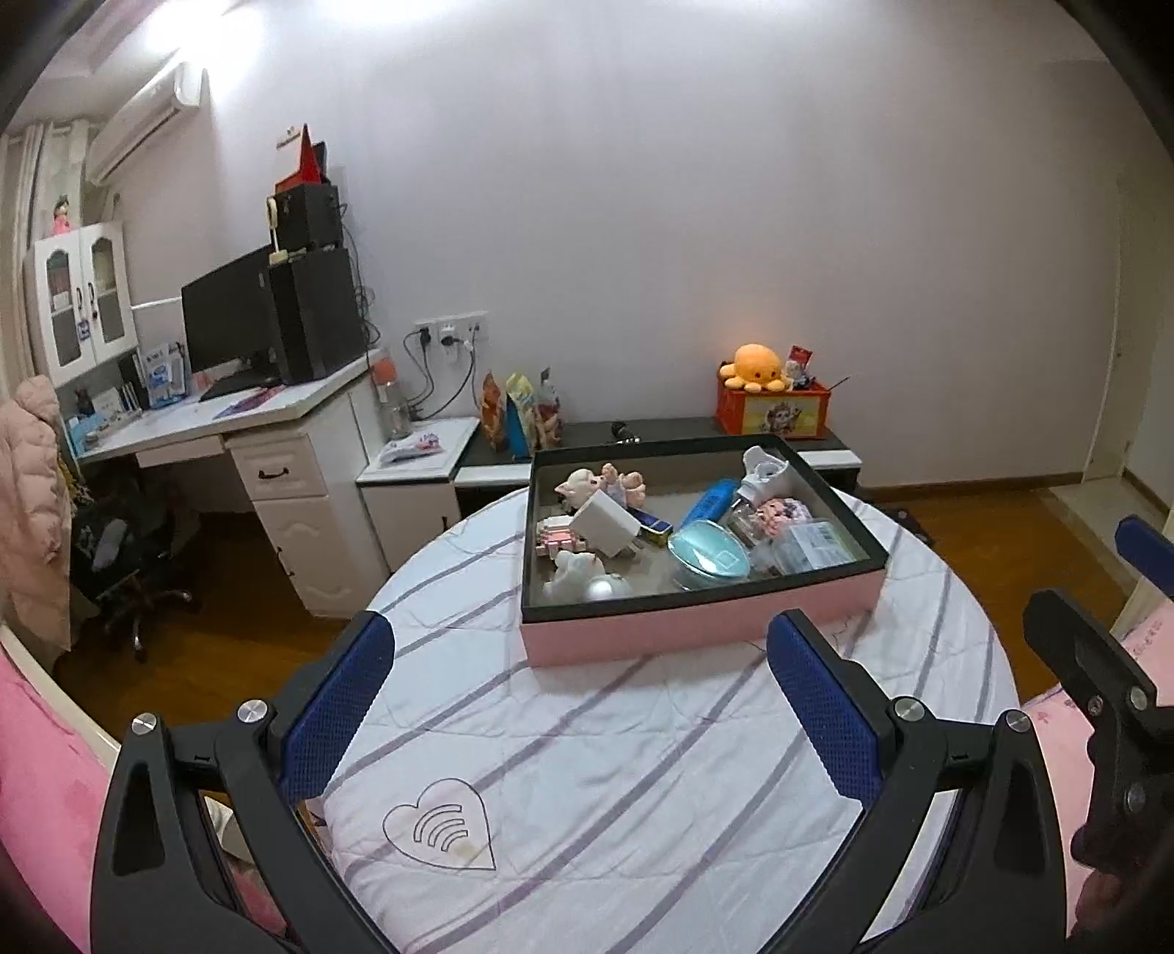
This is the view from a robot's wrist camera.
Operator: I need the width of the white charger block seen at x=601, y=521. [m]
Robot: Probably around 0.051 m.
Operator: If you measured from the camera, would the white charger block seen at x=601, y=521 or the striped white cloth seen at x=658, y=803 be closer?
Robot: I'd say the striped white cloth.
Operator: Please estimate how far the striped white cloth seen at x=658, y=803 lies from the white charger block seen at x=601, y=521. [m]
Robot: About 0.231 m.
